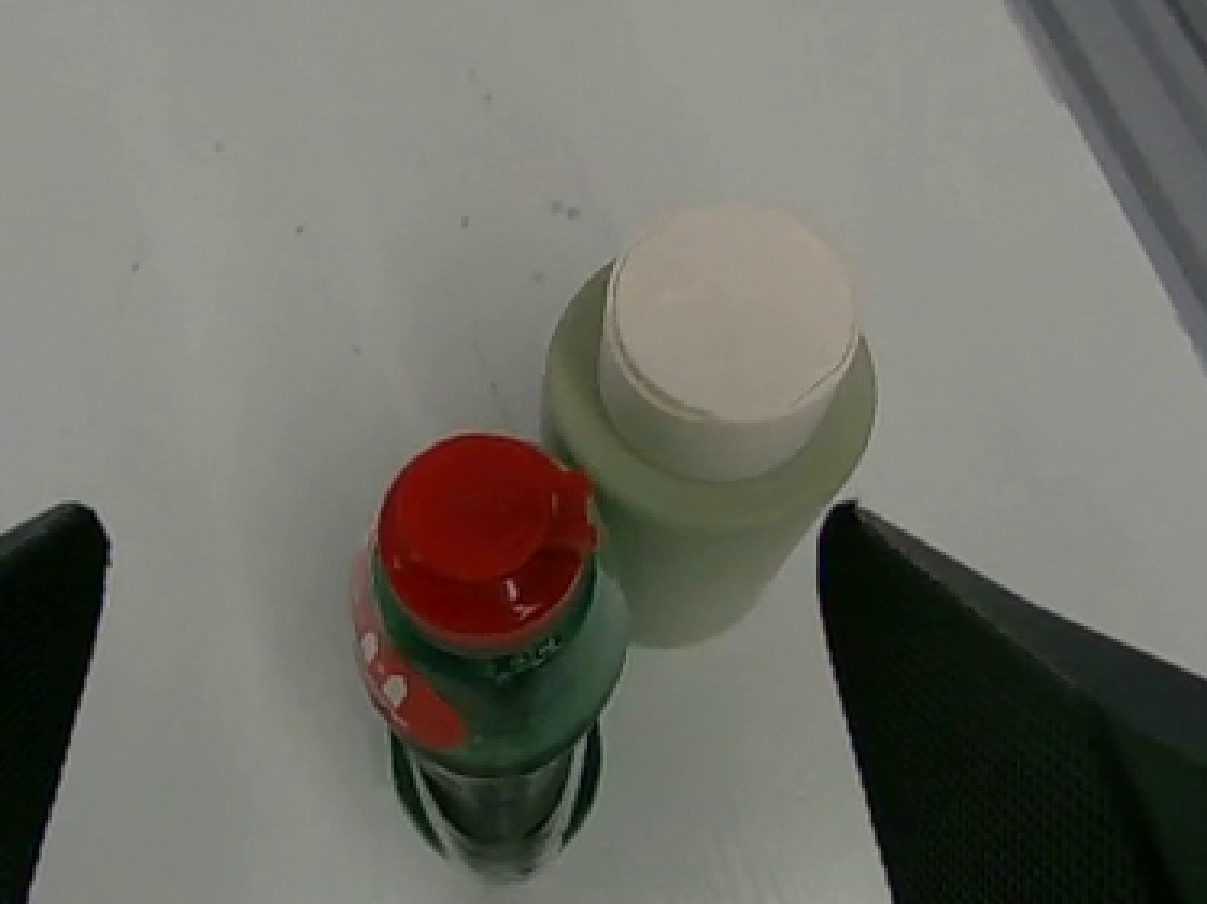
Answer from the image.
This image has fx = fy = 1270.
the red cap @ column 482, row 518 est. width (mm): 29
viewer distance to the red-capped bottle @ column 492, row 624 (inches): 7
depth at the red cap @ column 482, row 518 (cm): 17
